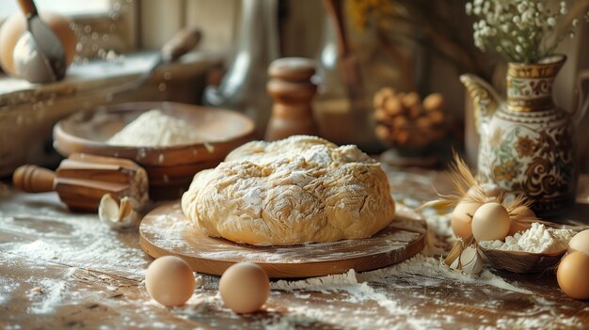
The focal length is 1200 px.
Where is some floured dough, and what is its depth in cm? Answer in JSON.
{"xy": [291, 194], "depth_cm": 119.2}
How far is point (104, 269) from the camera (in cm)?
120.1
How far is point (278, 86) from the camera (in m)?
1.494
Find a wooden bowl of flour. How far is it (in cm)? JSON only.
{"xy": [157, 158], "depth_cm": 138.0}
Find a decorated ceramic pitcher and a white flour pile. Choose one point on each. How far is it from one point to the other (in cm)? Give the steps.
Decorated ceramic pitcher: pixel (526, 135), depth ≈ 129.1 cm
White flour pile: pixel (156, 132), depth ≈ 141.8 cm
Difference across the image ≈ 41.4 cm
Depth difference = 141.8 - 129.1 = 12.7 cm
Distance = √(difference across the image² + depth difference²) = √(41.4² + 12.7²) = 43.3 cm
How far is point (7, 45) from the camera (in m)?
1.502
